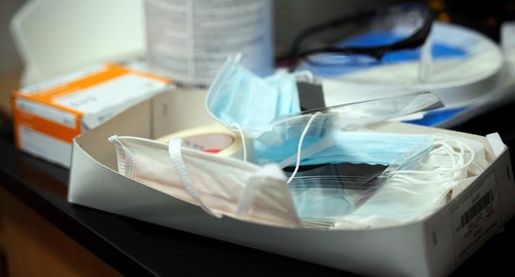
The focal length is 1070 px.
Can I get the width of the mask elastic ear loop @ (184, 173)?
Roughly 7mm
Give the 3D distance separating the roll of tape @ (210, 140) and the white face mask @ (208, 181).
Roughly 158mm
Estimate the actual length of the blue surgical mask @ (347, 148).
Roughly 159mm
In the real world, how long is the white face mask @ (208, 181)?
Roughly 162mm
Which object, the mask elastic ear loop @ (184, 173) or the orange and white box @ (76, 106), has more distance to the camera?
The orange and white box
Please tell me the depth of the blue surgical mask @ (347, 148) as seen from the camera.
Roughly 975mm
